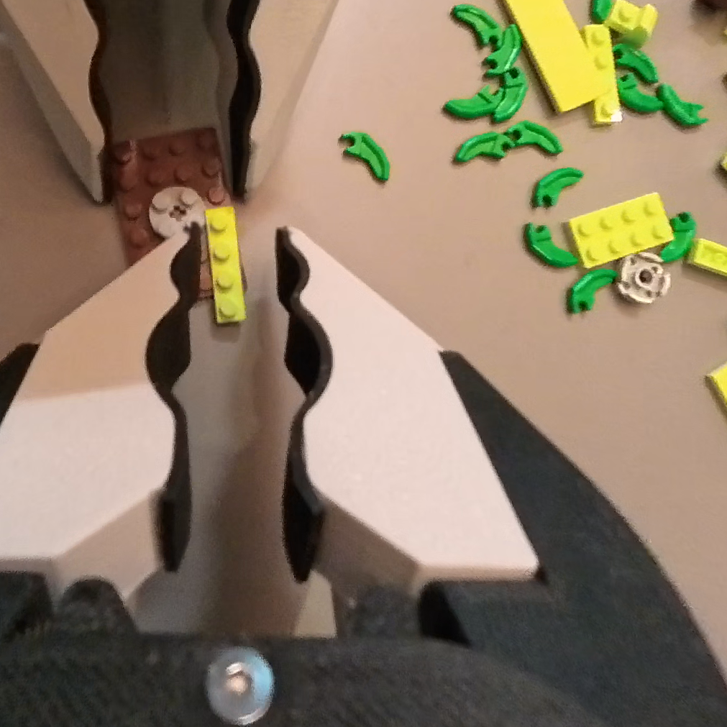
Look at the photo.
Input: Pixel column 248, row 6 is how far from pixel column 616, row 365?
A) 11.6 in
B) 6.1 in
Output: B) 6.1 in
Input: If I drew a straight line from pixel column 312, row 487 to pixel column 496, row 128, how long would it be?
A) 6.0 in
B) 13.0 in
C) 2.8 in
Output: A) 6.0 in
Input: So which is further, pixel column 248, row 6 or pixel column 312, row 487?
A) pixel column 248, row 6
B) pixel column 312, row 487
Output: A) pixel column 248, row 6
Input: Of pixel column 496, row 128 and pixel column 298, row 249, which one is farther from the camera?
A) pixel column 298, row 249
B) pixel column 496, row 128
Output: B) pixel column 496, row 128
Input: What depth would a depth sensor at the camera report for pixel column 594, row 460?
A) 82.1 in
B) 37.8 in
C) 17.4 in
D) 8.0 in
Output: D) 8.0 in
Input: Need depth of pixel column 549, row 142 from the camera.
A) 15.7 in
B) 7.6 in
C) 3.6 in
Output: B) 7.6 in
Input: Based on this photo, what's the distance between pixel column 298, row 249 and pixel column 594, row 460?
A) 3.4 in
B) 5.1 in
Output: B) 5.1 in
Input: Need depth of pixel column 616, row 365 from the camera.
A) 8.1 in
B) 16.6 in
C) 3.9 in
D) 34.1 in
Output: A) 8.1 in
